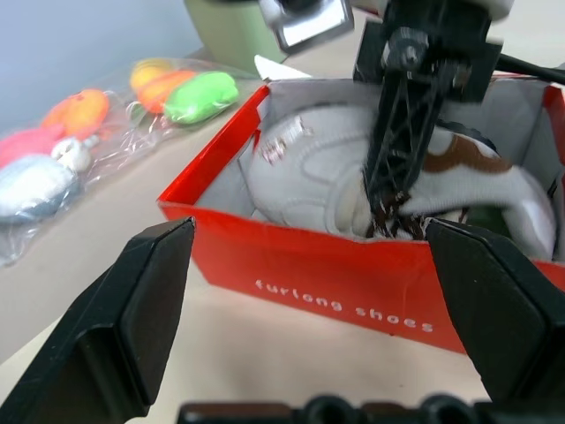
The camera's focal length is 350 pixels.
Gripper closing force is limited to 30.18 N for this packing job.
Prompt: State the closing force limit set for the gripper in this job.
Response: The gripper's closing force is limited to 30.18 N.

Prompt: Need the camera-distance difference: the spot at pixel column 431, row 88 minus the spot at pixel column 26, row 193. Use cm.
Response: Approximately -18.2 cm.

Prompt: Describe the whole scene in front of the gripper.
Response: An open cardboard box sits on a pale tabletop with light-coloured footwear inside, and a black robotic gripper reaches down into it. To the left is a clear plastic bag of colourful soft-looking items, and a green object stands in the background. Two dark gripper fingers frame the view at the lower left and right.

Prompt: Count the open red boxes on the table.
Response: One

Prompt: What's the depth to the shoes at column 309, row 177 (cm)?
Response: Approximately 18.8 cm.

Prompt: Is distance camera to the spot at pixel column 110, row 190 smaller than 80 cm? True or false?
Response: True.

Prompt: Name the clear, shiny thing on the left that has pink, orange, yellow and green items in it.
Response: It is a transparent plastic bag.

